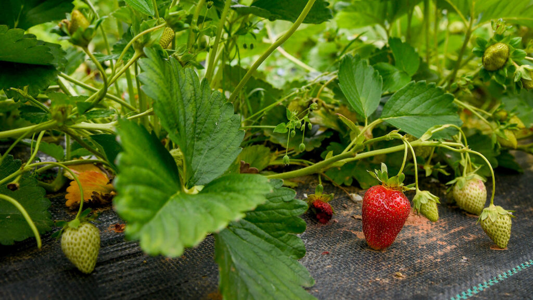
1. open gripper how much for the ripe red strawberry @ 384,210? Roughly is fine.
About 1 in.
2. Roughly how long would you say the ripe red strawberry @ 384,210 is? Roughly is fine.
close to 2 in
3. Report the depth value at the ripe red strawberry @ 384,210. Roughly is fine.
I'd estimate 13 in.
4. What is the Euclidean distance between the ripe red strawberry @ 384,210 and the yellowing leaf @ 90,188? Roughly is fine.
Best guess: 8 in.
5. Which lies at a shorter distance from the camera: the yellowing leaf @ 90,188 or the unripe green strawberry @ 81,246?
The unripe green strawberry is nearer the lens.
